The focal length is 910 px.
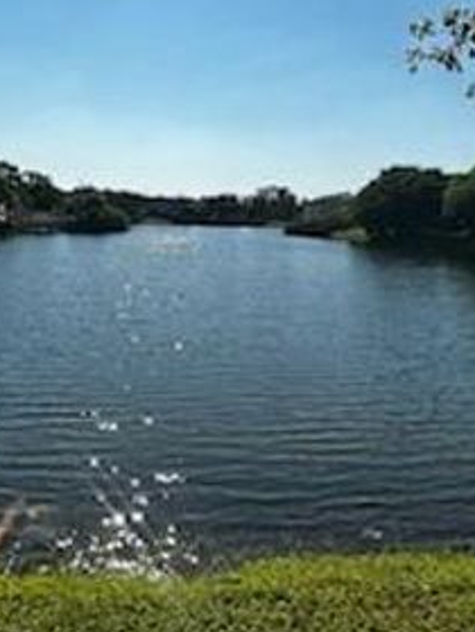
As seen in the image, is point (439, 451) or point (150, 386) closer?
point (439, 451)

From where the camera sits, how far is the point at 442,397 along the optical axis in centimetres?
2383

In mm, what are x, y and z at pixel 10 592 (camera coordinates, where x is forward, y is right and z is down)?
(8184, -1999, 2390)

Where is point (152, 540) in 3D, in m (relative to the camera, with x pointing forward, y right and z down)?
(13.02, -1.20, 3.08)

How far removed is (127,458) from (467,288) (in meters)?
44.8

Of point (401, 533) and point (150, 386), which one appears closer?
point (401, 533)

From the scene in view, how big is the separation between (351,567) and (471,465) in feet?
28.0

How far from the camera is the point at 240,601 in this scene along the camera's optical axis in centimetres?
800

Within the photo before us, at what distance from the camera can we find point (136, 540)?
1301 cm

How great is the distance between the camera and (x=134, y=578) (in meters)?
10.3

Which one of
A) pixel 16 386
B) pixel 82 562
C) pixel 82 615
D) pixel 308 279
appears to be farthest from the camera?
pixel 308 279

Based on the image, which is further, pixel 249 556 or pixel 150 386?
pixel 150 386

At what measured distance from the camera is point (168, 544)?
12887 mm

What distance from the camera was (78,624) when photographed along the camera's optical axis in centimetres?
717

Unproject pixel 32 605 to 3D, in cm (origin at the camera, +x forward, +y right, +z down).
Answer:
(766, -168, 234)

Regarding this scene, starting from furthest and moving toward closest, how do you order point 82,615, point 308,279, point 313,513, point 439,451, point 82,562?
point 308,279 > point 439,451 > point 313,513 > point 82,562 > point 82,615

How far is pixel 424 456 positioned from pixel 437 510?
130 inches

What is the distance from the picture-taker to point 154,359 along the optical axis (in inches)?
1142

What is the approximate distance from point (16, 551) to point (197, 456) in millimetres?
5894

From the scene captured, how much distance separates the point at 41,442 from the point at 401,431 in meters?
7.57

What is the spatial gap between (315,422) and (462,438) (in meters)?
3.12

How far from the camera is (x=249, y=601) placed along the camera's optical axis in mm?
7991

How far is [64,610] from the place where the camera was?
750 centimetres
